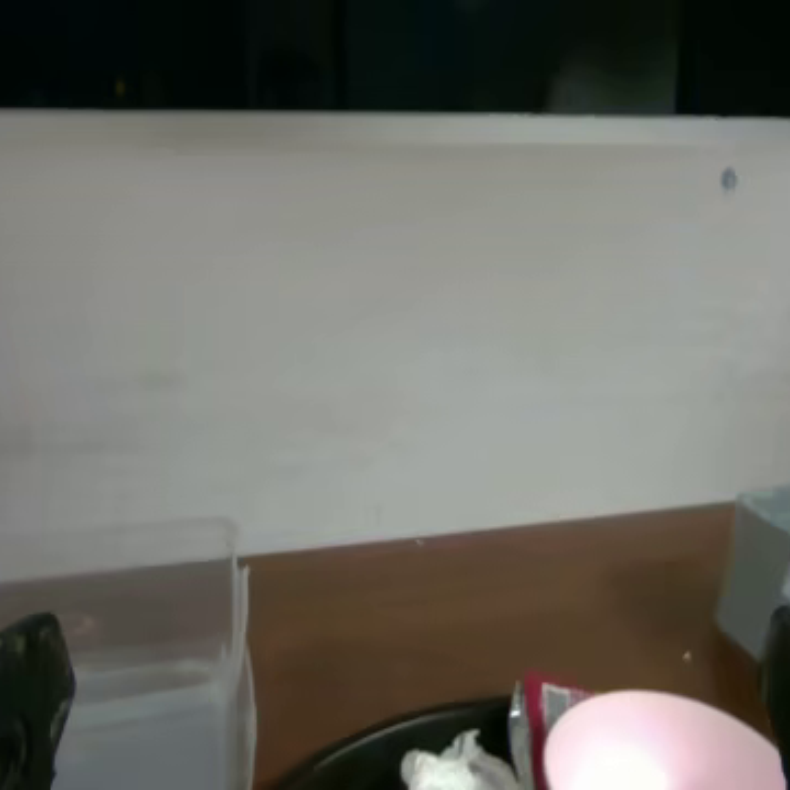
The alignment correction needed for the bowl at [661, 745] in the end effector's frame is 13 centimeters right and 26 centimeters down.
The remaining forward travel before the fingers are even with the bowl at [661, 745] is 19 centimeters.
